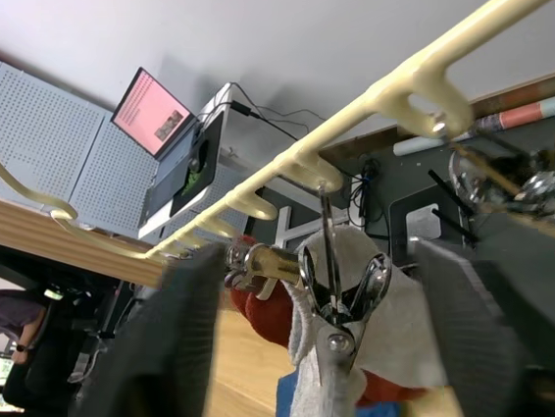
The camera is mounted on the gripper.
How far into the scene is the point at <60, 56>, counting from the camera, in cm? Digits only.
134.6
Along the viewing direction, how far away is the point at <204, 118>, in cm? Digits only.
117.8
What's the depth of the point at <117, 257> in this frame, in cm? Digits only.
47.6
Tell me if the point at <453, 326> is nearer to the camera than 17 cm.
yes
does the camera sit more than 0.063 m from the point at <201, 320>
yes
